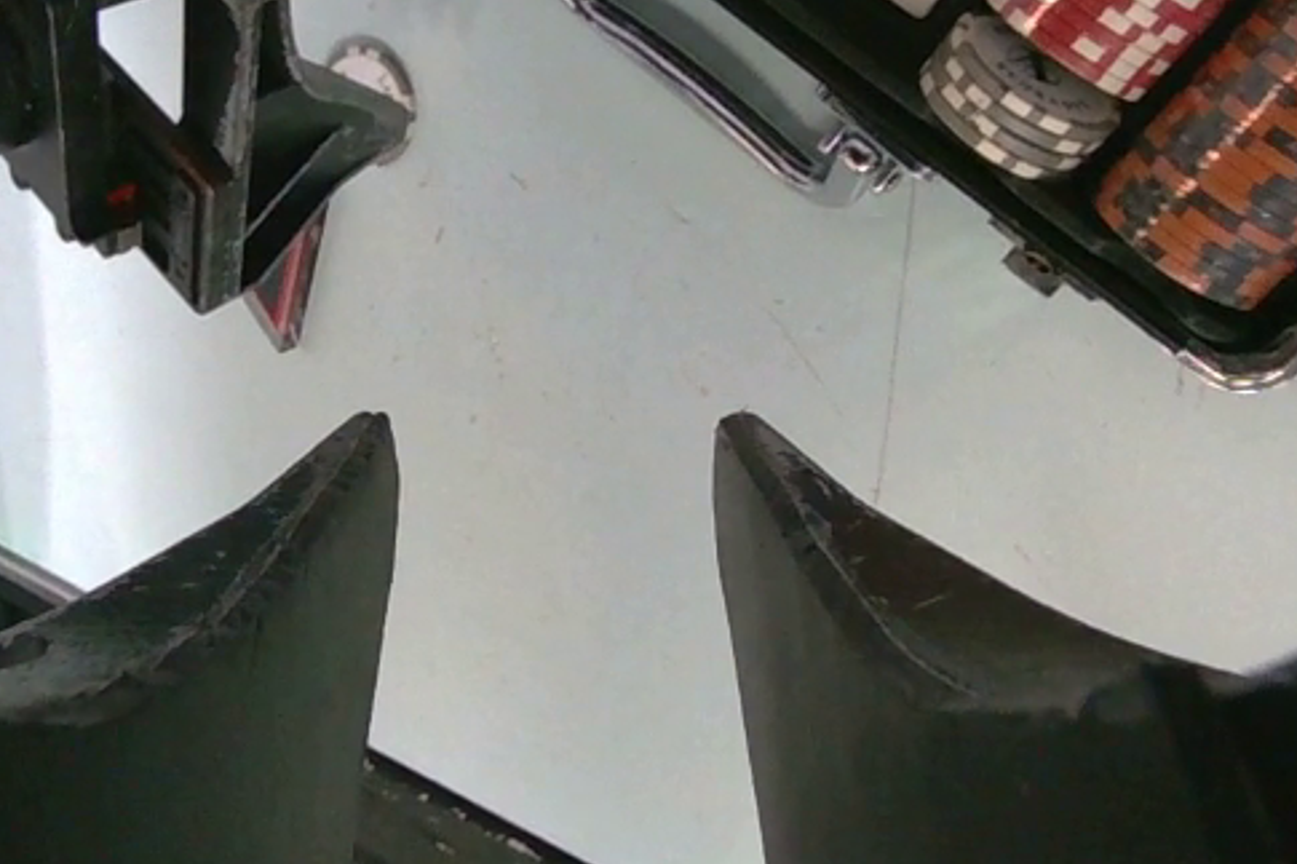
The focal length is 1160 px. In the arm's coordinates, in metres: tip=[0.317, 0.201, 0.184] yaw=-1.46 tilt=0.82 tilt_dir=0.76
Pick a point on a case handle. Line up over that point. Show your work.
Case handle: at (841, 164)
Where the gripper would land: (934, 215)
Gap right in the picture ~ -0.015 m
Gap up in the picture ~ 0.015 m
Picture right, in the arm's axes = (cos(yaw), sin(yaw)) = (cos(-1.46), sin(-1.46)) = (0.111, -0.994)
Picture up, in the arm's axes = (-sin(yaw), cos(yaw)) = (0.994, 0.111)
Move = gap right * picture right + gap up * picture up = -0.015 * (0.111, -0.994) + 0.015 * (0.994, 0.111) = (0.013, 0.017) m
New position = tip + move = (0.317, 0.201) + (0.013, 0.017) = (0.330, 0.218) m
Length of the move = sqrt(0.013**2 + 0.017**2) = 0.021 m
Already lined up (within 0.02 m)? 0.021 >= 0.02, so no
